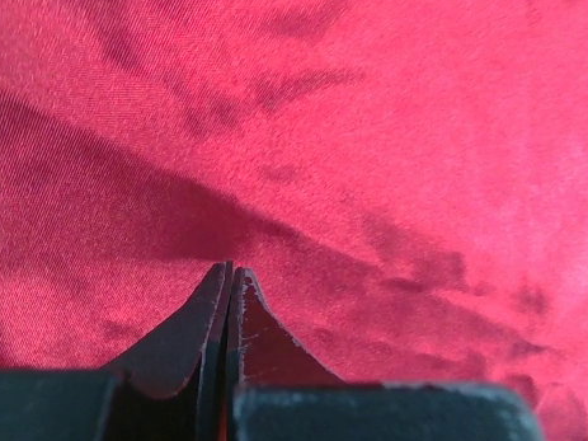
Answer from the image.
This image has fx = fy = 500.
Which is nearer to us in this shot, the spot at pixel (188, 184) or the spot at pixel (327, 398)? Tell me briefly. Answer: That's the spot at pixel (327, 398).
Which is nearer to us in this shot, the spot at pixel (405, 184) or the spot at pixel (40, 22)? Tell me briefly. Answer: That's the spot at pixel (40, 22).
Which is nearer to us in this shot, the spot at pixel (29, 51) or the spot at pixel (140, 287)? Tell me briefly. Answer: That's the spot at pixel (29, 51).
